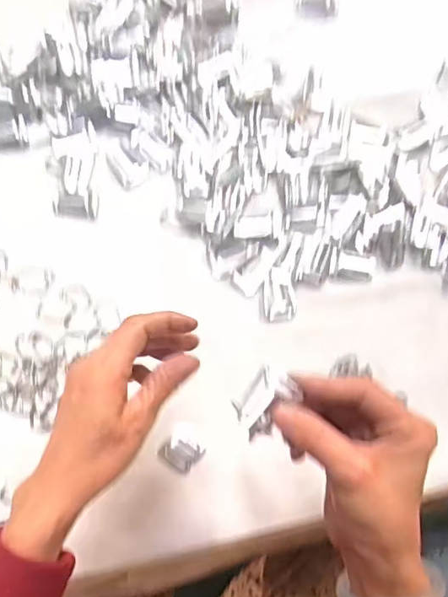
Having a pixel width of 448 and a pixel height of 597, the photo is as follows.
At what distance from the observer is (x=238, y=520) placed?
40.3 cm

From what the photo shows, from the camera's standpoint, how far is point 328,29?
0.600m

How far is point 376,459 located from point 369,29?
470 mm

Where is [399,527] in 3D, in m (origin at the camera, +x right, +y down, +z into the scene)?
(0.097, 0.127, 0.269)

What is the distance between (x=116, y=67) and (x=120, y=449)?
15.13 inches

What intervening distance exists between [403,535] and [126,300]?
305mm

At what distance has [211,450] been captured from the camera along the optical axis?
1.405 feet

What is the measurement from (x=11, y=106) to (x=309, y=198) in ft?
0.936

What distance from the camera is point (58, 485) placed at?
28.2 cm

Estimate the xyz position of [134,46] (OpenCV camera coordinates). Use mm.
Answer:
(-86, -214, 556)

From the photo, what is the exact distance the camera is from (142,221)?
509 millimetres

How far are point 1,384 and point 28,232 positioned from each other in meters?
0.143

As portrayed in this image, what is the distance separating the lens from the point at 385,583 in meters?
0.272

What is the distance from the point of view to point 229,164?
1.726 ft

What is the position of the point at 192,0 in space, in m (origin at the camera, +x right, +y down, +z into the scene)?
(-0.034, -0.260, 0.585)

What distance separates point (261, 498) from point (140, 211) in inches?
11.11

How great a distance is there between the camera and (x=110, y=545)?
1.292 feet

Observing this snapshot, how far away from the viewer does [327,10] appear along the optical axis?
61.0 cm
